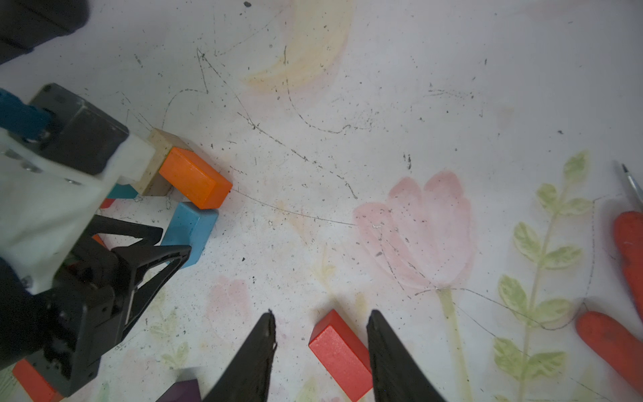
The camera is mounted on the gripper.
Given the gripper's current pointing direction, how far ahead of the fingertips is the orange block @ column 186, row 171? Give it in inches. 5.7 inches.
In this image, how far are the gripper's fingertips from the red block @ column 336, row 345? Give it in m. 0.119 metres.
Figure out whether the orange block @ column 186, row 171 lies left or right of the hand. Left.
